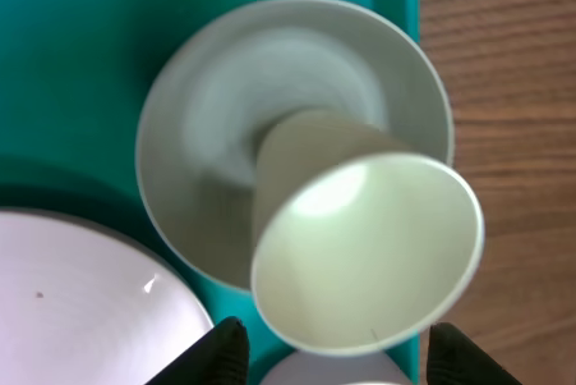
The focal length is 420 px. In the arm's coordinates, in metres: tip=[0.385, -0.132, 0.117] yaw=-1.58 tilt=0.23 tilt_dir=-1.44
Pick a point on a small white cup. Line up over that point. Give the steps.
Small white cup: at (364, 255)
Where the gripper would land: (282, 159)
Offset right in the image ≈ 0.028 m
Offset up in the image ≈ -0.028 m
Image right, in the arm's axes = (cos(yaw), sin(yaw)) = (cos(-1.58), sin(-1.58)) = (-0.009, -1.000)
Image up, in the arm's axes = (-sin(yaw), cos(yaw)) = (1.000, -0.009)
Move = offset right × image right + offset up × image up = 0.028 × (-0.009, -1.000) + (-0.028) × (1.000, -0.009) = (-0.028, -0.028) m
Goal = tip + move = (0.385, -0.132) + (-0.028, -0.028) = (0.357, -0.160) m
Distance to move = √((-0.028)² + (-0.028)²) = 0.040 m
Lined up to begin with (within 0.02 m)? 0.040 ≥ 0.02, so no
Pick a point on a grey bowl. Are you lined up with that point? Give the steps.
Grey bowl: at (197, 101)
Where the gripper would land: (282, 159)
Offset right in the image ≈ -0.035 m
Offset up in the image ≈ 0.032 m
Image right, in the arm's axes = (cos(yaw), sin(yaw)) = (cos(-1.58), sin(-1.58)) = (-0.009, -1.000)
Image up, in the arm's axes = (-sin(yaw), cos(yaw)) = (1.000, -0.009)
Move = offset right × image right + offset up × image up = -0.035 × (-0.009, -1.000) + 0.032 × (1.000, -0.009) = (0.032, 0.035) m
Goal = tip + move = (0.385, -0.132) + (0.032, 0.035) = (0.417, -0.097) m
Distance to move = √(0.032² + 0.035²) = 0.047 m
Lined up (within 0.02 m)? 0.047 ≥ 0.02, so no
